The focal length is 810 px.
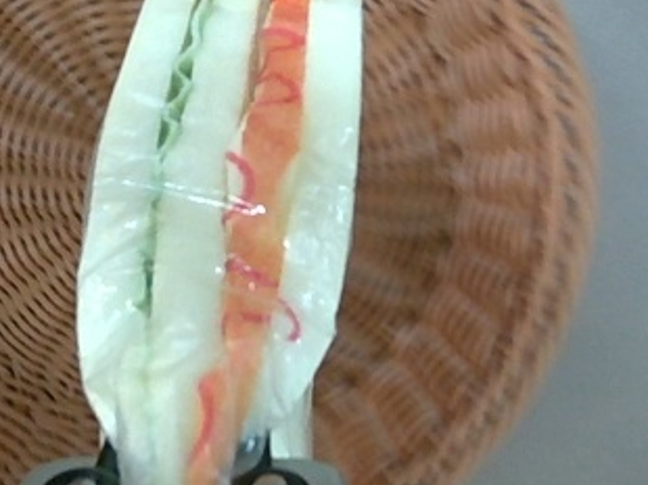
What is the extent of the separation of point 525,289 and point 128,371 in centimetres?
17.3

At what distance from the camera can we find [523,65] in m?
0.255

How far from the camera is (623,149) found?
31.8cm

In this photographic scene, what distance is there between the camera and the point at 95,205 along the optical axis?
0.148 m

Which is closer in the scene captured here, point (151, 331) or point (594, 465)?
point (151, 331)

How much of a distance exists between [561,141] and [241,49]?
12.8cm

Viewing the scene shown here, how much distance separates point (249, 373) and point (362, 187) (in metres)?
0.179

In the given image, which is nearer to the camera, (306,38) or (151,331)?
(151,331)

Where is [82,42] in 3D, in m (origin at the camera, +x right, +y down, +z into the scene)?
(-0.091, -0.075, 0.293)

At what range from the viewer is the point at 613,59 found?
1.009 feet

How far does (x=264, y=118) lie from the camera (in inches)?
6.11

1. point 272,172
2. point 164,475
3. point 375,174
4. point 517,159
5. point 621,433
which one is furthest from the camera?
point 621,433

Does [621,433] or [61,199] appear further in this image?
[621,433]

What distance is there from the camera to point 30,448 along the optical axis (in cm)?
32.4

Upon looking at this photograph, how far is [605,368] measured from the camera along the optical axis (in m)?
0.346

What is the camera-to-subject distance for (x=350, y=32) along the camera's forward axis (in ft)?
0.552

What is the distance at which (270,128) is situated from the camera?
0.154 m

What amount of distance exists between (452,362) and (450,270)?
34 mm

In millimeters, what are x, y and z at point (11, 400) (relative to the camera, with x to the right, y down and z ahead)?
(-129, 65, 332)

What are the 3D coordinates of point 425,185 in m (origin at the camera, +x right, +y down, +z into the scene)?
(0.037, -0.022, 0.308)

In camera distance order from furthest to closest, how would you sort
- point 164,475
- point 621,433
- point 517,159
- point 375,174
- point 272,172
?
point 621,433, point 375,174, point 517,159, point 272,172, point 164,475

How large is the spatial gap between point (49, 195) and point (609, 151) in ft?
0.714
